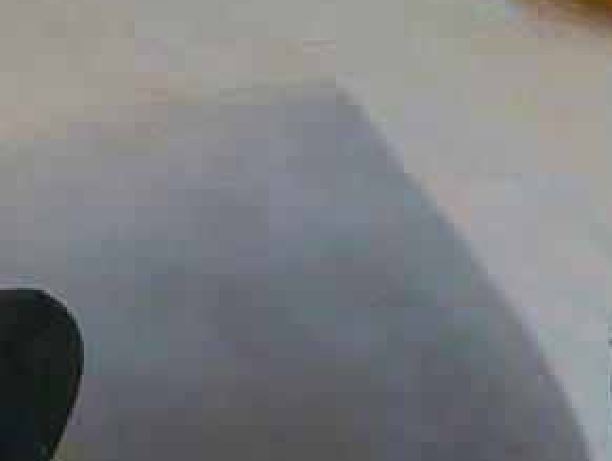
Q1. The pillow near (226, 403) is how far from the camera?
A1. 0.253 m.

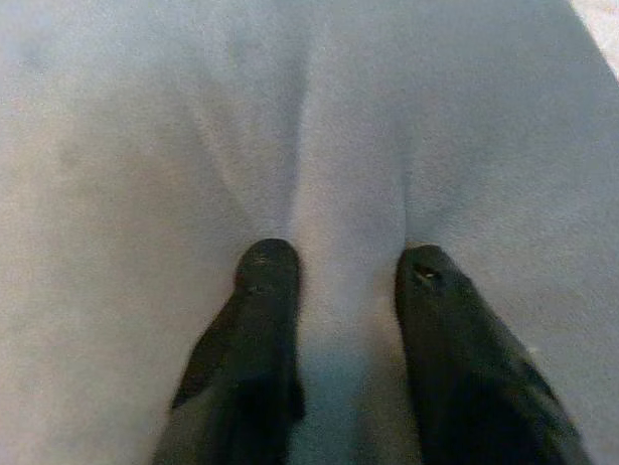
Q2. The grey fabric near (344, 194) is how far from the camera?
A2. 0.098 m.

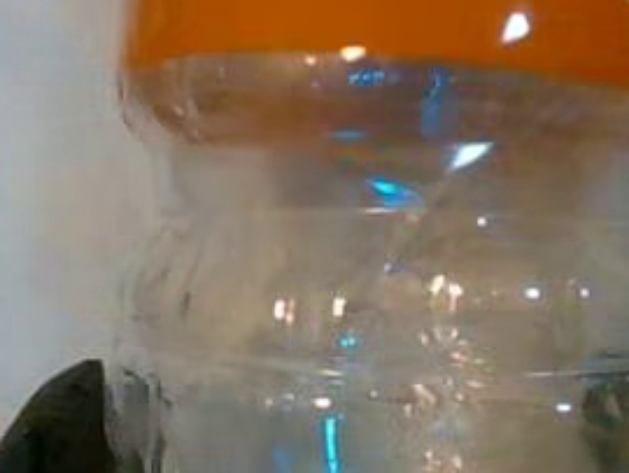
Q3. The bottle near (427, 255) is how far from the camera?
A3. 0.068 m.

